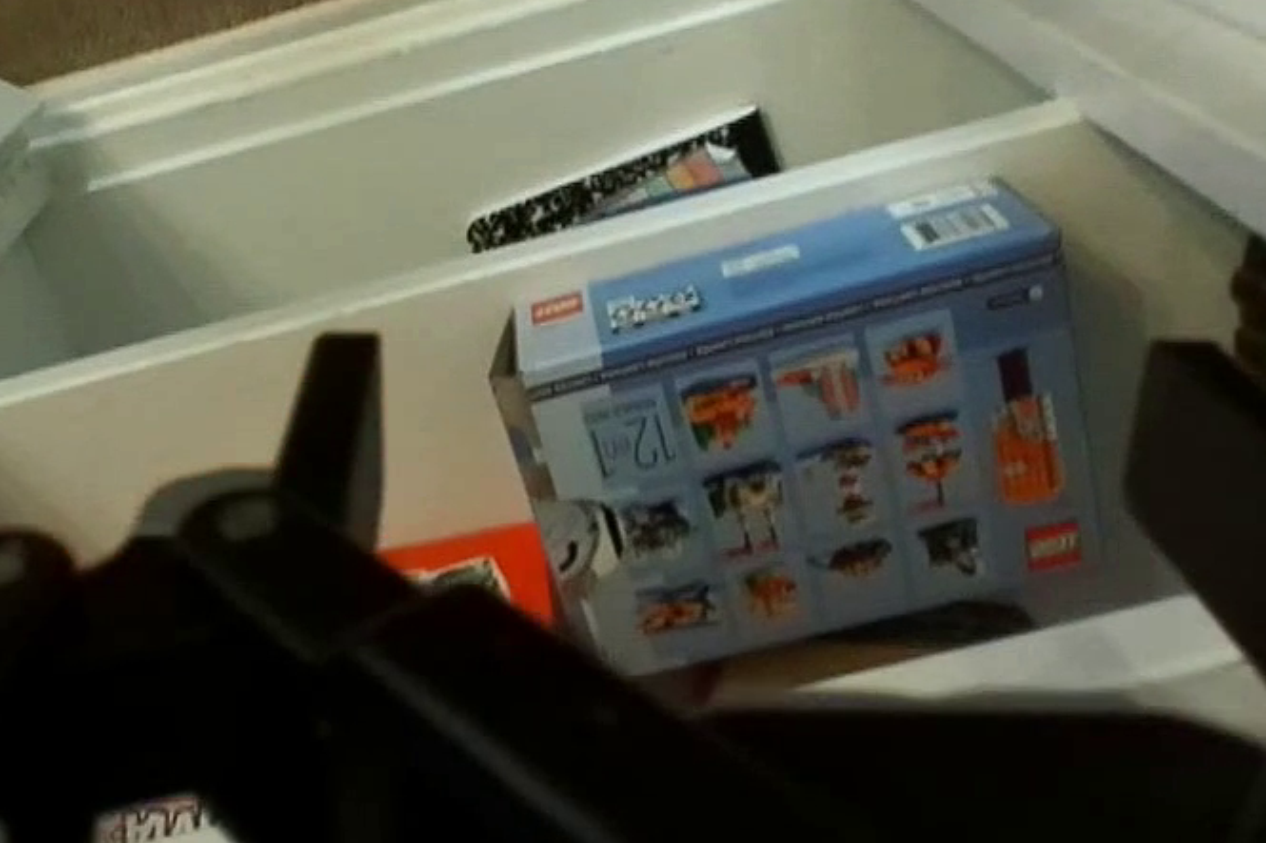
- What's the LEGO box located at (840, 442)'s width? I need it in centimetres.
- It's about 20.0 cm across.
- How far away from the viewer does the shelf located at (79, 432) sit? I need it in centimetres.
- I'd say 56.4 cm.
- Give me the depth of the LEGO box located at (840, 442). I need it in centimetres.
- I'd estimate 49.9 cm.
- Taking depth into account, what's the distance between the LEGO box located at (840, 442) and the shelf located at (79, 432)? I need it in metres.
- 0.299 m
